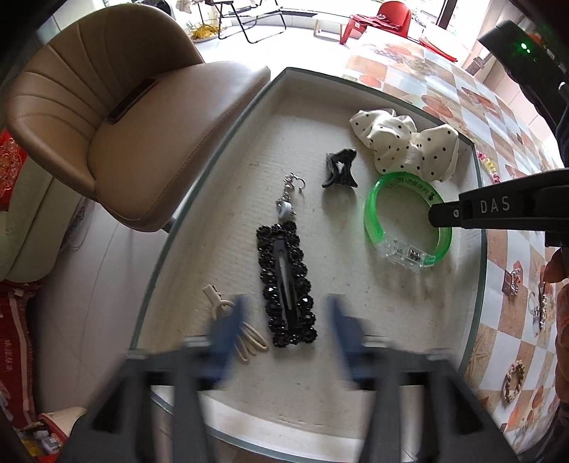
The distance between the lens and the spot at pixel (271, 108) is 0.176 m.
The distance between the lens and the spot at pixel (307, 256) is 0.145 m.
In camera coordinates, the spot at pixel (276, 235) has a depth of 0.145 m.
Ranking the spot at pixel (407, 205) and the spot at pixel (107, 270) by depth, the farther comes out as the spot at pixel (107, 270).
